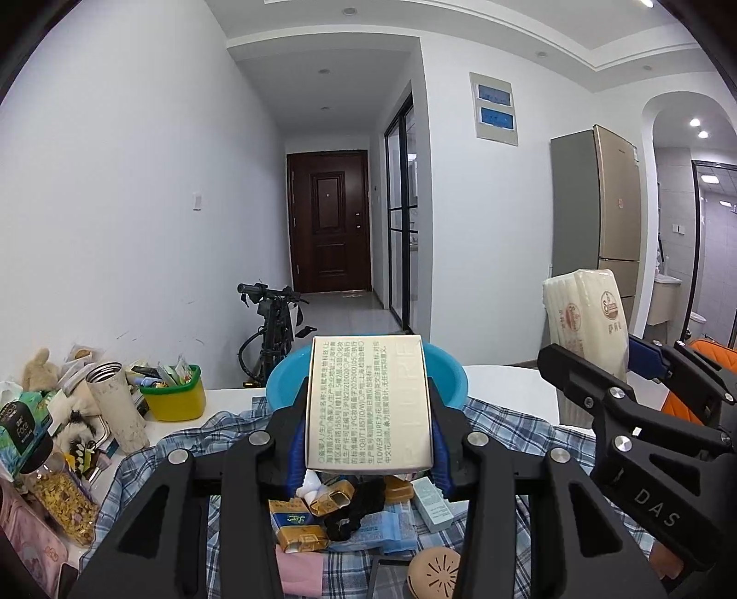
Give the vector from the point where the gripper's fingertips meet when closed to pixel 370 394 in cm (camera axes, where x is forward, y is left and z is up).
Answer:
(-3.7, -0.1, 0.6)

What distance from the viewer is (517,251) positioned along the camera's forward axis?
1665mm

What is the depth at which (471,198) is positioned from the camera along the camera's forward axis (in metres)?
1.538

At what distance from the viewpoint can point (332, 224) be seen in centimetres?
403.4

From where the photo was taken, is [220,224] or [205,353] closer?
[205,353]

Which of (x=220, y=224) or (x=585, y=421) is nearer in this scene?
(x=585, y=421)

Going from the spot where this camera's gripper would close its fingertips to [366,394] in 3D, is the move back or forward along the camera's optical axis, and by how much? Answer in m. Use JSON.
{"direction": "back", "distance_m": 0.037}

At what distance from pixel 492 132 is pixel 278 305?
5.323ft

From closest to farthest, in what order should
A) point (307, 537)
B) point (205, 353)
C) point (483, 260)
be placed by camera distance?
point (307, 537)
point (205, 353)
point (483, 260)

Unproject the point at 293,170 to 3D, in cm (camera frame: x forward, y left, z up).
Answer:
(371.7, 110.7, 207.2)

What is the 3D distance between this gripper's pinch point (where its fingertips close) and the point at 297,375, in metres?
0.434

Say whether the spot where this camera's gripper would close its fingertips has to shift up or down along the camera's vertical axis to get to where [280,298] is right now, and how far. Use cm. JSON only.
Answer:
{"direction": "up", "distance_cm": 9.0}

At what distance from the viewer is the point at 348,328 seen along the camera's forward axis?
2.994 m

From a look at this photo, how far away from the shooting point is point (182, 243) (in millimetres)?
1033

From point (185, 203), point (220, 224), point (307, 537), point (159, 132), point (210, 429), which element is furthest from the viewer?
point (220, 224)

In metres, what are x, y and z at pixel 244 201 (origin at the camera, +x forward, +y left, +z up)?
(1.919, 0.954, 0.843)

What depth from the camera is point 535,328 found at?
1.866m

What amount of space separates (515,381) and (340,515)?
19.92 inches

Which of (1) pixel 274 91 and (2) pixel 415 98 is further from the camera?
(1) pixel 274 91

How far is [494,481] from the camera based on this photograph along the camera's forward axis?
58mm

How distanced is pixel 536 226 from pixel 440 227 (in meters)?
0.725

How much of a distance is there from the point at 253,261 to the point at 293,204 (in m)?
2.052

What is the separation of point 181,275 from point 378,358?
4.123ft

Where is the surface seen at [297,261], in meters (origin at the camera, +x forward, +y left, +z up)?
(4.147, 1.062, 0.741)

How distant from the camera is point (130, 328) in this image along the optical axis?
666 mm

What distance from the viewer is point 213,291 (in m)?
1.378

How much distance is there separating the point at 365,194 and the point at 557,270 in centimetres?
303.5
